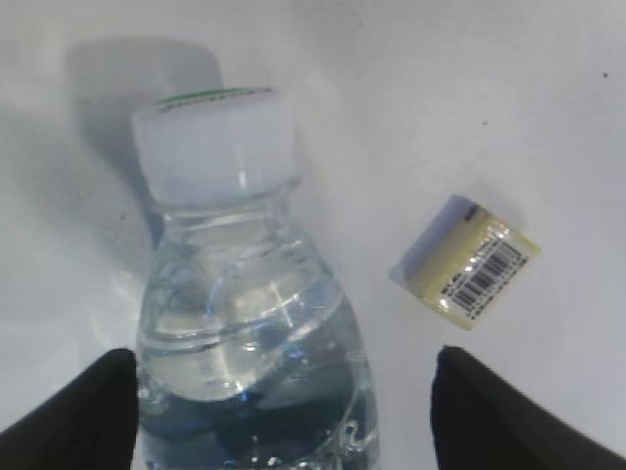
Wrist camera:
In reality, the small eraser at pixel (464, 276) is 31 mm wide.
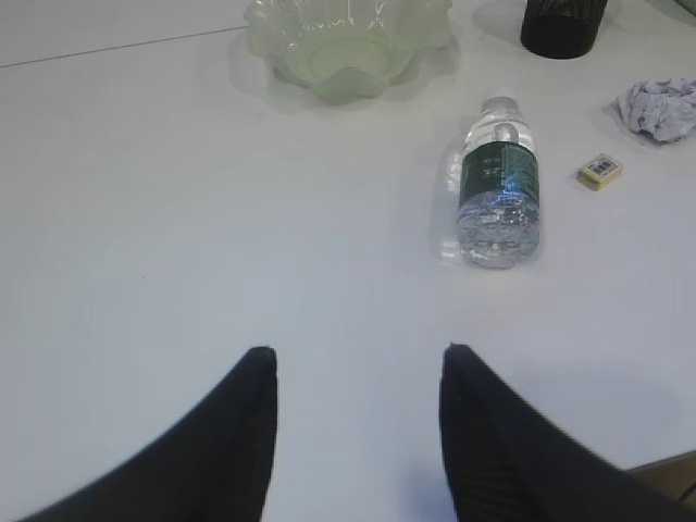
In reality, the bottle at pixel (498, 189) is 55 mm wide.
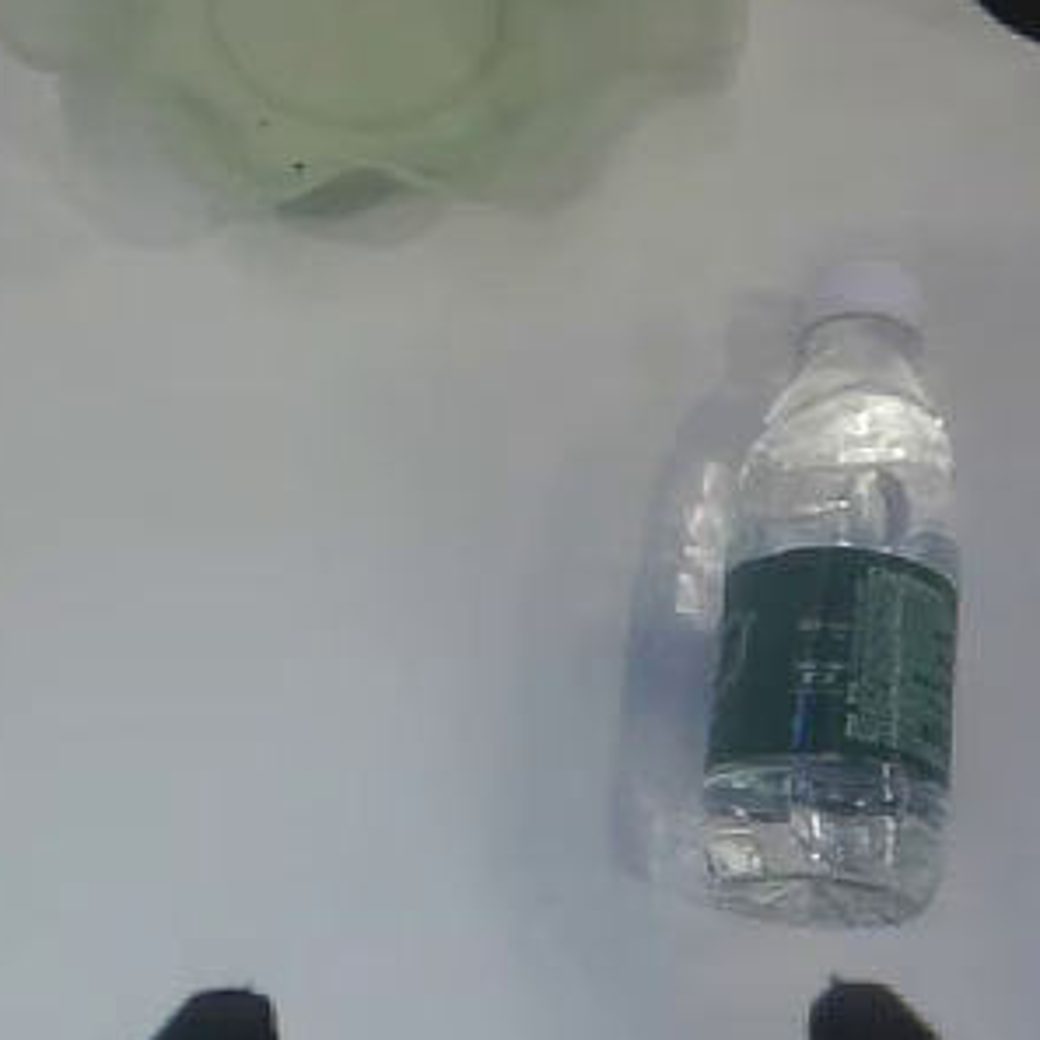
In reality, the green label at pixel (838, 646) is 56 mm wide.
